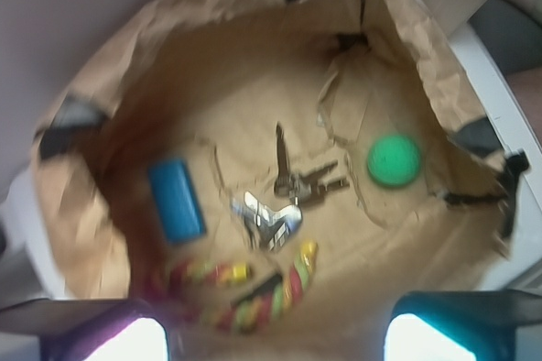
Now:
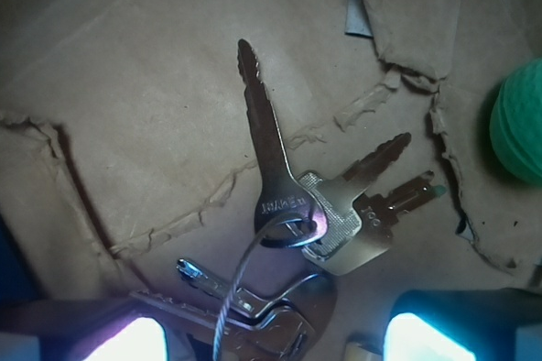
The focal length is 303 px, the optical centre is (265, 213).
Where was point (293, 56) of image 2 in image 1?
[295, 130]
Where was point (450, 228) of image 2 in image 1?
[354, 202]
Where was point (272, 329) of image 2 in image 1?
[274, 227]
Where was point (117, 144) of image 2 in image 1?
[231, 153]
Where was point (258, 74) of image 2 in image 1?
[282, 135]
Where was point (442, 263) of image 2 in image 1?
[349, 215]
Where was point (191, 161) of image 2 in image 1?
[255, 162]
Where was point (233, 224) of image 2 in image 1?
[266, 186]
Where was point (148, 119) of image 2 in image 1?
[243, 146]
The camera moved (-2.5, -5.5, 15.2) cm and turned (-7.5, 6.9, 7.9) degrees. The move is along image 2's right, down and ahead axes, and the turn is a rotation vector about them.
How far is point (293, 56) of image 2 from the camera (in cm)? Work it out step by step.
In image 1: (295, 130)
Lens distortion: small
Corrected for the turn = (295, 130) rotated by (7.5, -6.9, -7.9) degrees = (244, 85)
Parallax in x = 244 - 293 = -49 px
Pixels from centre = 244 - 265 = -21 px
Depth = (focal length * move right - pixels from centre * move ahead) / parallax = (303 * (-2.5) - (-21) * 15.2) / (-49) = (-757.5 - (-319.2)) / (-49) = -438.3 / (-49) = 8.9 cm
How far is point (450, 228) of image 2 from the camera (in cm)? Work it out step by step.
In image 1: (354, 202)
Lens distortion: too large to triangulate
Depth ≈ 9.9 cm
